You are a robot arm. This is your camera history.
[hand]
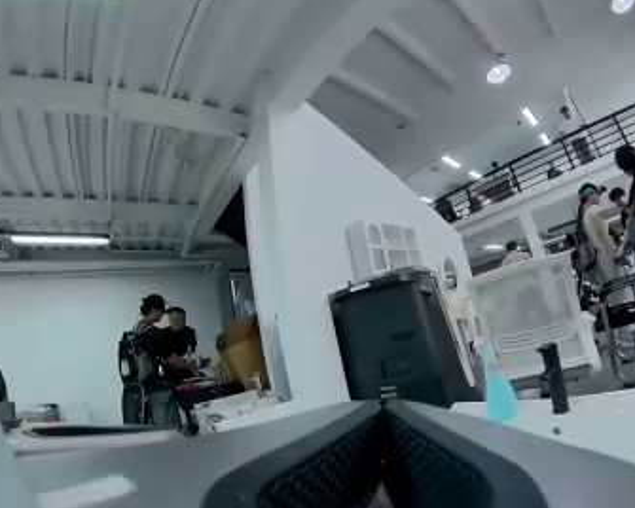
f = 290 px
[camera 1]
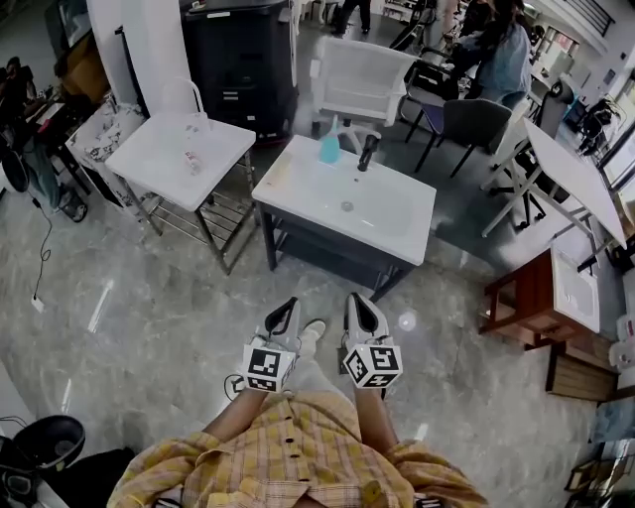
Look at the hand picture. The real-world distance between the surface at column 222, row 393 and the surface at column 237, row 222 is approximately 2.1 meters.
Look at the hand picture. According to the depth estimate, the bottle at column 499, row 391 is 0.6 meters from the camera.
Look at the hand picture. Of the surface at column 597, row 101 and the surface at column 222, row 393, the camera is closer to the surface at column 222, row 393.
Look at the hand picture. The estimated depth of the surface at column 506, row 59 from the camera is 4.4 meters.
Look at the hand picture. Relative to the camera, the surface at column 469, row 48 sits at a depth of 4.5 meters.
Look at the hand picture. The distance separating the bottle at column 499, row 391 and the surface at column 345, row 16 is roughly 1.8 meters.
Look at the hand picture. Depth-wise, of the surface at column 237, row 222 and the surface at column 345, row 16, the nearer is the surface at column 345, row 16.
